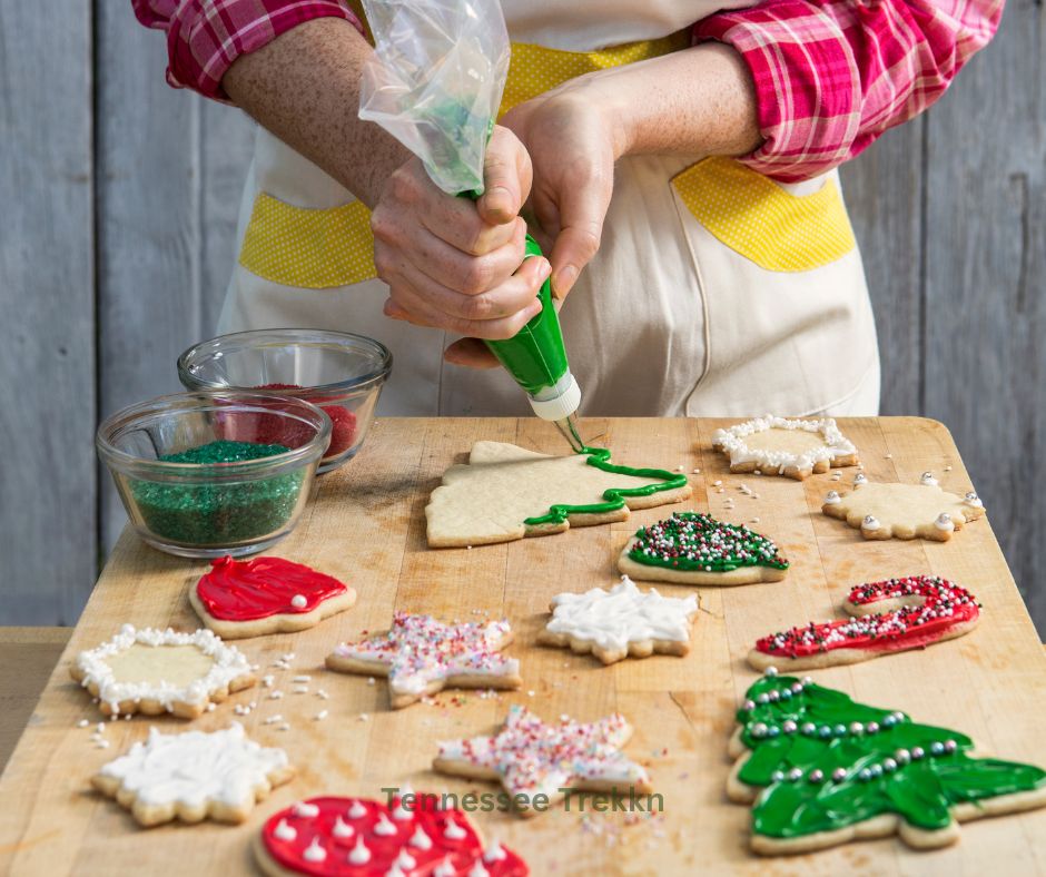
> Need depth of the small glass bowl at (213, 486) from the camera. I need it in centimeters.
86.3
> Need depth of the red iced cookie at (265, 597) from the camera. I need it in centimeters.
83.4
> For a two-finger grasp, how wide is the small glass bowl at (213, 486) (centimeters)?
9.0
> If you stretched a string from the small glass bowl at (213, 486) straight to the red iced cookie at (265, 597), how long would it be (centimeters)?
6.0
